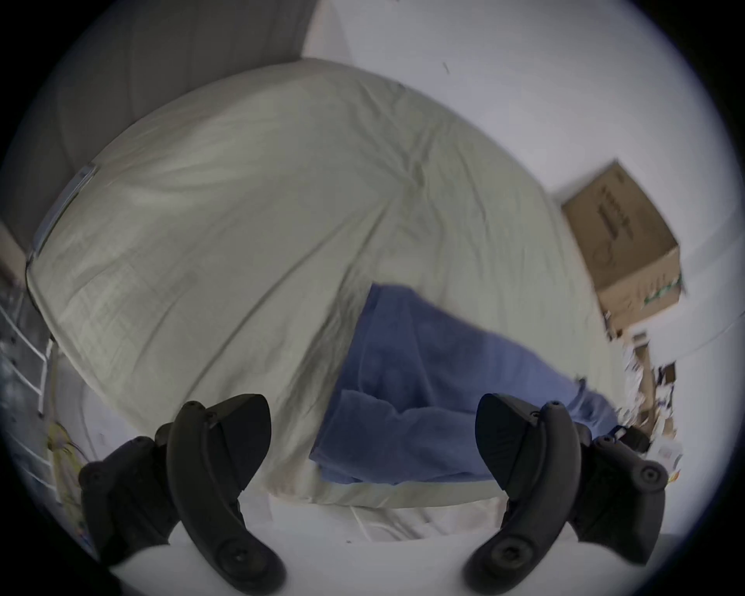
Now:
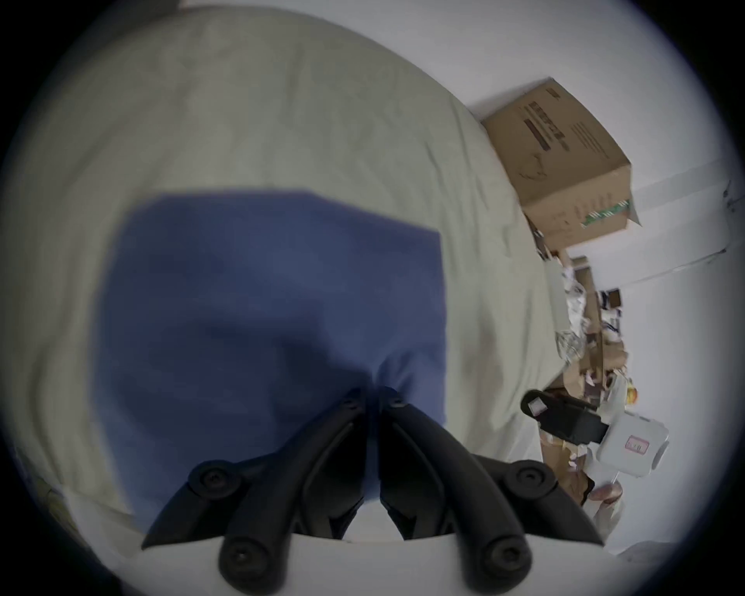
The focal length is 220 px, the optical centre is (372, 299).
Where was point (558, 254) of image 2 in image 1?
[622, 333]
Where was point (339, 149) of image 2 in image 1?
[518, 277]
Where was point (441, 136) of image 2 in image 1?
[550, 247]
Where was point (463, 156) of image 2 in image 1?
[562, 261]
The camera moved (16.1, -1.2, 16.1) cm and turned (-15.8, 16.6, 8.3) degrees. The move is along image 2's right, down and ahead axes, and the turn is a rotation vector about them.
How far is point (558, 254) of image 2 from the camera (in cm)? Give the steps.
Same point in image 1: (622, 333)
Lens distortion: too large to triangulate
Depth by eye ≈ 90.9 cm
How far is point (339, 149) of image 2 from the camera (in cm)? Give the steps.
Same point in image 1: (518, 277)
Lens distortion: too large to triangulate
Depth by eye ≈ 17.7 cm
